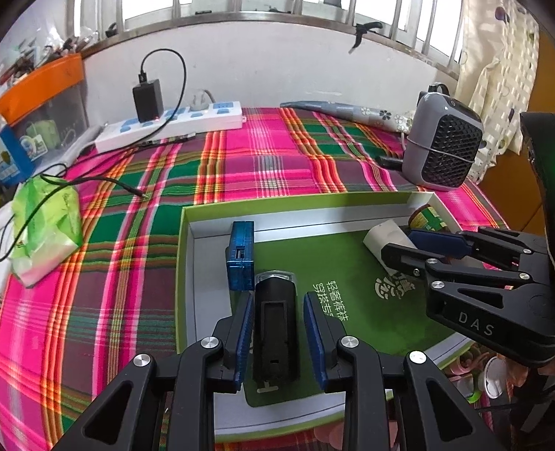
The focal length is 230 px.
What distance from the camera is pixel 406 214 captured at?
0.211 meters

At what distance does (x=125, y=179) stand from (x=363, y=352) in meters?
0.293

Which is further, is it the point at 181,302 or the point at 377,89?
the point at 377,89

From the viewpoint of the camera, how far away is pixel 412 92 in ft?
1.733

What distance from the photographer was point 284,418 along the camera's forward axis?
0.094 meters

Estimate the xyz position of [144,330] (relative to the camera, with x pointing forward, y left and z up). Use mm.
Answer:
(122, 91, -69)

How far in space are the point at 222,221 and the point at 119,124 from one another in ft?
1.060

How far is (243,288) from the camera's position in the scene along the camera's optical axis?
0.426ft

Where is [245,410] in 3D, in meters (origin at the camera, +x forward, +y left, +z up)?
(0.095, 0.018, -0.103)

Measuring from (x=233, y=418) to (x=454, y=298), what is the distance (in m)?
0.130

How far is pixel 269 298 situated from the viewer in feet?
0.411

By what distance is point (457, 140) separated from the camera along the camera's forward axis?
199mm

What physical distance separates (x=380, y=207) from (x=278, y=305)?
136mm

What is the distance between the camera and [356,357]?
0.066 meters

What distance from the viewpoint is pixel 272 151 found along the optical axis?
0.283m

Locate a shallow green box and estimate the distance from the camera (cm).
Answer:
[296, 205], 17.3 cm

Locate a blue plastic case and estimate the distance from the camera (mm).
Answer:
[241,255], 127 mm

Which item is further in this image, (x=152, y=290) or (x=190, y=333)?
(x=152, y=290)

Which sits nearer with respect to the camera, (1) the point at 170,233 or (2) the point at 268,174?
(1) the point at 170,233
